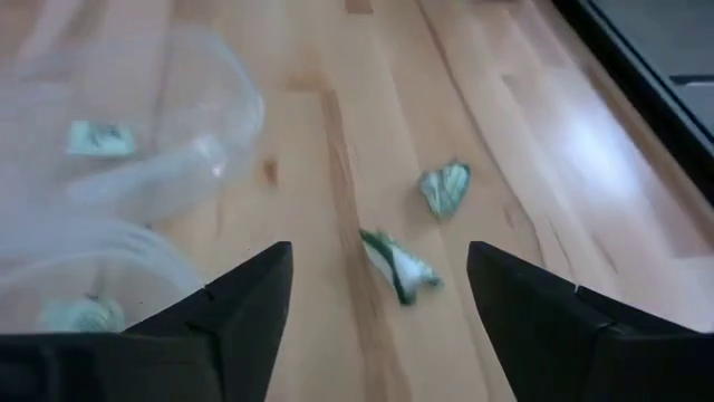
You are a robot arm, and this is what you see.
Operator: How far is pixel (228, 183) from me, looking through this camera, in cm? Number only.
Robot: 21.0
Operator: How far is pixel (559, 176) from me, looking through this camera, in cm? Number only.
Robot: 23.5
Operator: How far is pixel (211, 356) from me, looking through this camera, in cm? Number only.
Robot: 5.7
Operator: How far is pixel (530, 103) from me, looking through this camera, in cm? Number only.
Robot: 27.2
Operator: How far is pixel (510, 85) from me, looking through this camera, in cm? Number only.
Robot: 28.1
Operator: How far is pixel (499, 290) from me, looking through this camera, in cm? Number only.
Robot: 8.9
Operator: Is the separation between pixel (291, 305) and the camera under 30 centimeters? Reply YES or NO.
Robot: YES.
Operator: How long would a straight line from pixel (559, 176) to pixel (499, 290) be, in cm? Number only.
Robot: 18.0
